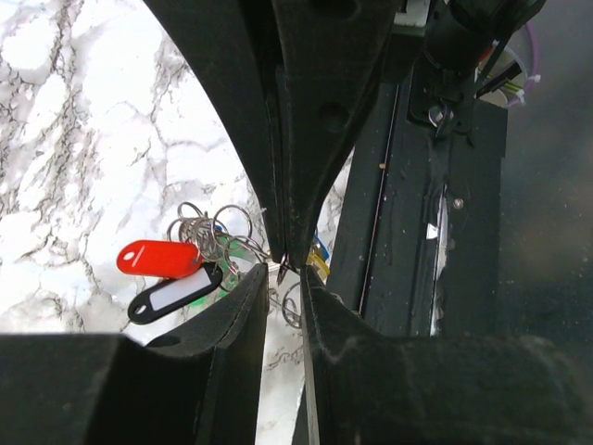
Q: Tell me how far into the scene the red tag sits, measured from the camera. [cm] Roughly is fine.
A: 19 centimeters, roughly.
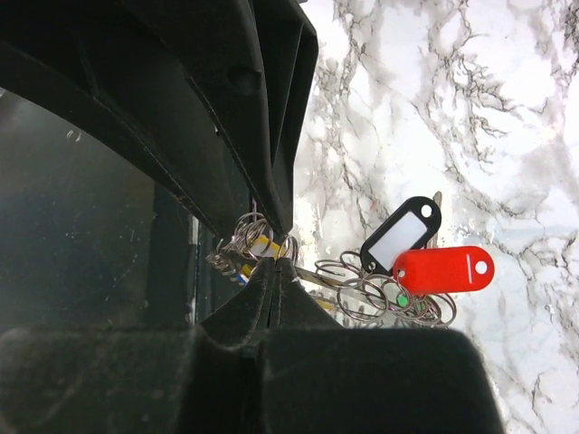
Q: Tell me how far into the scene the red tag at (427, 271) sits, measured from the camera. [cm] Roughly is fine.
A: 17 centimeters, roughly.
